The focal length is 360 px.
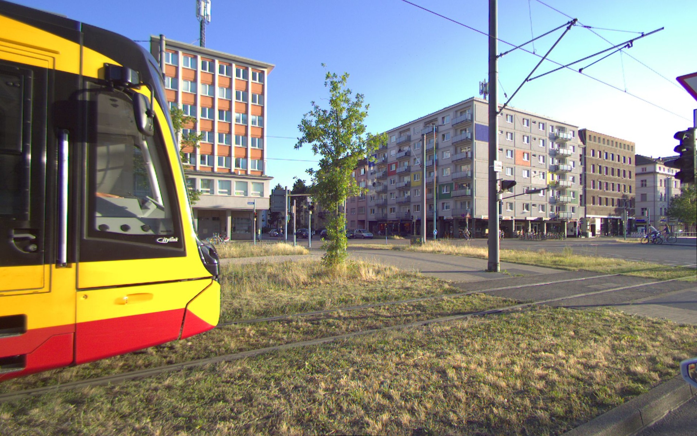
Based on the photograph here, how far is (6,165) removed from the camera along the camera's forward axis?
9.55 feet

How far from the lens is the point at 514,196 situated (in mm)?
60108

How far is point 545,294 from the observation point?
25.9ft

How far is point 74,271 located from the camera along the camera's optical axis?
3.11 meters

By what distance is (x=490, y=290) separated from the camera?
330 inches

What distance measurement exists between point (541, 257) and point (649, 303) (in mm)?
8105

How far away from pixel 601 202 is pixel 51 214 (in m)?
89.9

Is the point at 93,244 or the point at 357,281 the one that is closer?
the point at 93,244

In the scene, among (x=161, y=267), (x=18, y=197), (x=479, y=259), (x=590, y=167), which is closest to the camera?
(x=18, y=197)

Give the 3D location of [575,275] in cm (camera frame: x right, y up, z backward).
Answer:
(685, -162, -1092)

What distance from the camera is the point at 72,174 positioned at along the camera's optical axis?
4855 millimetres

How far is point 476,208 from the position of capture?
5540 cm

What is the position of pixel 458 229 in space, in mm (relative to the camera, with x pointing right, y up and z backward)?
(18431, -1404, -61199)

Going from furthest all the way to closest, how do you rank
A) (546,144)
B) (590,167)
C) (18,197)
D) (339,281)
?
(590,167) → (546,144) → (339,281) → (18,197)

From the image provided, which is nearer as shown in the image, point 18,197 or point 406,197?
point 18,197

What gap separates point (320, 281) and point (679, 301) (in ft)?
24.8

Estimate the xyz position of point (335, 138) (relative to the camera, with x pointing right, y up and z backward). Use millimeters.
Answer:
(-457, 2274, -10330)

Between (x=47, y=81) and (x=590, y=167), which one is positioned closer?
(x=47, y=81)

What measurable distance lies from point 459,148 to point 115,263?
59.5 metres

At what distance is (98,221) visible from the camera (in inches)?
133

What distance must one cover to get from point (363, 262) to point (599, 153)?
8213 cm

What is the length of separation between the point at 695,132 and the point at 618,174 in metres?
88.3

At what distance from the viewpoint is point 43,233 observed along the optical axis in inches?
120
